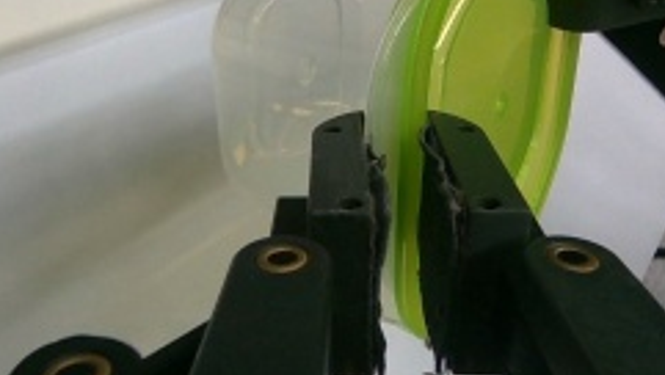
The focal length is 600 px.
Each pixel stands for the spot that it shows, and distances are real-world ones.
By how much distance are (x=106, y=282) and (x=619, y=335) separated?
17.8cm

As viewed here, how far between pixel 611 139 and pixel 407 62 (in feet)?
1.124

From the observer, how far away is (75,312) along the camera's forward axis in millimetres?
193

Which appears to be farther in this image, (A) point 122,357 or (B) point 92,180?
(B) point 92,180

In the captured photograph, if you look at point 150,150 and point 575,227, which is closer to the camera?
point 150,150

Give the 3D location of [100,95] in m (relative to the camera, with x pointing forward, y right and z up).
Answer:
(0.238, -0.093, 0.037)

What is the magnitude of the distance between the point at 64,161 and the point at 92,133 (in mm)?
16

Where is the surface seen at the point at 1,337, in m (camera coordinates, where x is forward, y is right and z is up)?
(0.180, -0.098, -0.045)

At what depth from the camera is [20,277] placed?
0.191m

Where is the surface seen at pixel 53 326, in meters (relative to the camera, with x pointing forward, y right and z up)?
(0.189, -0.087, -0.043)

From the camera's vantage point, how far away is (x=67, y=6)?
23.6 centimetres

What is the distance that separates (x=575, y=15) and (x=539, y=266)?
117 mm

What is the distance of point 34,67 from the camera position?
0.757 ft

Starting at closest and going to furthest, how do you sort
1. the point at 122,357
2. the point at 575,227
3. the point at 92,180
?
1. the point at 122,357
2. the point at 92,180
3. the point at 575,227

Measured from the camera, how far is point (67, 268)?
0.199 metres

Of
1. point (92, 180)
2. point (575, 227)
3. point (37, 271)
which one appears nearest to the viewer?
point (37, 271)

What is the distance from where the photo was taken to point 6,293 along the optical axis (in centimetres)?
18.7

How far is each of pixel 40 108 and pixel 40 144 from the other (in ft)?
0.053

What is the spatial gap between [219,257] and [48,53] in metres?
0.108

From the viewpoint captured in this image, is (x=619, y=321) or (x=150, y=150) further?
(x=150, y=150)

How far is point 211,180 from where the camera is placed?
24.2 centimetres

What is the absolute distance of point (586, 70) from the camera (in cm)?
43.0

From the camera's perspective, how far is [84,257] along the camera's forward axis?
0.668 feet
